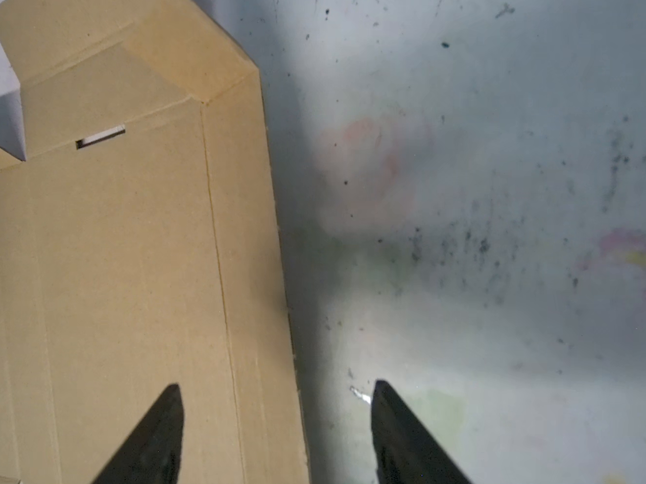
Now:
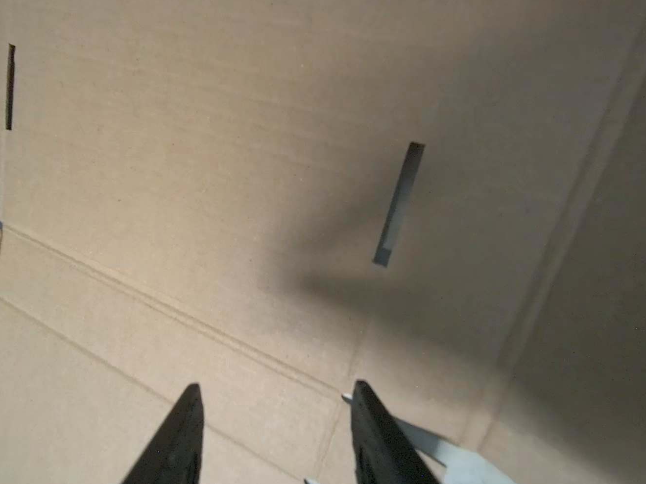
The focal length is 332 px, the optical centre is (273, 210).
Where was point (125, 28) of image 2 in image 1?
[99, 71]
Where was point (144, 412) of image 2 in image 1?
[111, 391]
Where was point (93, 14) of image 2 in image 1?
[75, 59]
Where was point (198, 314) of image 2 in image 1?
[154, 305]
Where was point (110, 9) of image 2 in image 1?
[88, 55]
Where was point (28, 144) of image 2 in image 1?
[22, 164]
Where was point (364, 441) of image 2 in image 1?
on the gripper
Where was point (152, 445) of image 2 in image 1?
on the gripper
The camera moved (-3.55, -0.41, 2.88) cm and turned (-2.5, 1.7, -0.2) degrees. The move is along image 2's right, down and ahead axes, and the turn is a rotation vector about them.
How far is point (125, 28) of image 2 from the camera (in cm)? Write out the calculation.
Match in image 1: (99, 71)
Lens distortion: small, but non-square pixels can throw off triangulation
Estimated depth ≈ 15.2 cm
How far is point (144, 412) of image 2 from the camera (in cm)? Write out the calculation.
Match in image 1: (111, 391)
Lens distortion: small, but non-square pixels can throw off triangulation
Estimated depth ≈ 16.2 cm
